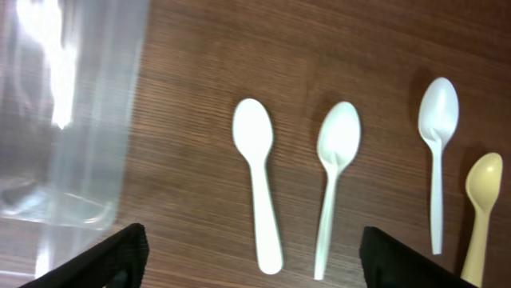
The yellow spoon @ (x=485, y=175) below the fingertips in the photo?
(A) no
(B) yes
A
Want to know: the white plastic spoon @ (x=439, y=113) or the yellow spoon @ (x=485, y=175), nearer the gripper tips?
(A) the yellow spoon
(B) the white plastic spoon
B
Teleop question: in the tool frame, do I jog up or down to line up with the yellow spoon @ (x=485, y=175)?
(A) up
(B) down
B
